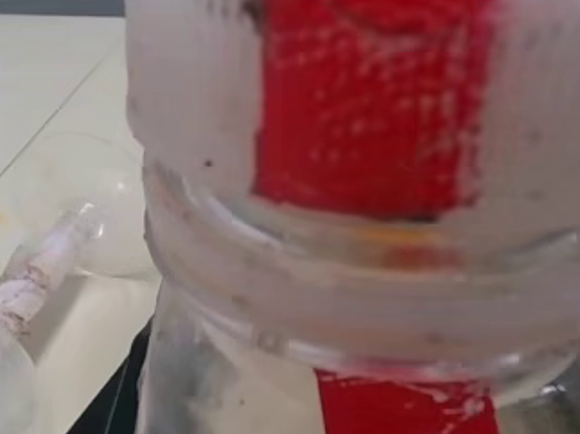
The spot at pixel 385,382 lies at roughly 6 centimeters from the camera.
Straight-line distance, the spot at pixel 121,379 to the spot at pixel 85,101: 47 centimeters.
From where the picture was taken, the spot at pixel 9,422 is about 23 centimeters away.
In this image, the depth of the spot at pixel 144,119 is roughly 7 centimeters.
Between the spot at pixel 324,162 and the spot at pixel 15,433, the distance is 21 centimeters.
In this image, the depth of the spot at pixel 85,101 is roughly 51 centimeters.
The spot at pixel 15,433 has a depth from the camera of 23 centimeters.
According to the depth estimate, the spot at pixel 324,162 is 6 centimeters from the camera.
